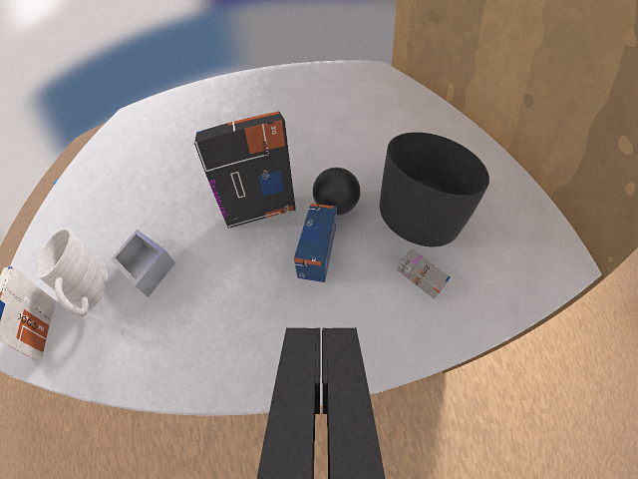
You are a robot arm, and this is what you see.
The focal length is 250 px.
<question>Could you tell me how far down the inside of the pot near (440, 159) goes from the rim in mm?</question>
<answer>75 mm</answer>
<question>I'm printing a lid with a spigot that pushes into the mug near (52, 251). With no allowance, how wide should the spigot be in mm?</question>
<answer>67 mm</answer>
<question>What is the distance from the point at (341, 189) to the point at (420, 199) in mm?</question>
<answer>84 mm</answer>
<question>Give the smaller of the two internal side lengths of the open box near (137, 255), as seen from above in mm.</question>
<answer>42 mm</answer>
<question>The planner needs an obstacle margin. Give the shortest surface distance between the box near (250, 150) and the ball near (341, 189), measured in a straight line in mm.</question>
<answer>22 mm</answer>
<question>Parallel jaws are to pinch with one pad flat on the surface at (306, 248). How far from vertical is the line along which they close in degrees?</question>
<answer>0 degrees</answer>
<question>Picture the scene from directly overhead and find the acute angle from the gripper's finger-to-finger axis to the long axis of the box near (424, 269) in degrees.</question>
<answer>46 degrees</answer>
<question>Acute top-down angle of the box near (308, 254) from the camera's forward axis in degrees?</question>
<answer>13 degrees</answer>
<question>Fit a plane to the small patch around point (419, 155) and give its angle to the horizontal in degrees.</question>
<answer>88 degrees</answer>
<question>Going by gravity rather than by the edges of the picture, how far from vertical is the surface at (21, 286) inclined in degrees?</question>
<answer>0 degrees</answer>
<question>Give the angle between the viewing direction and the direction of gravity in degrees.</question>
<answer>38 degrees</answer>
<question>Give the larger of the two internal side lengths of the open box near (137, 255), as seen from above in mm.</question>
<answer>60 mm</answer>
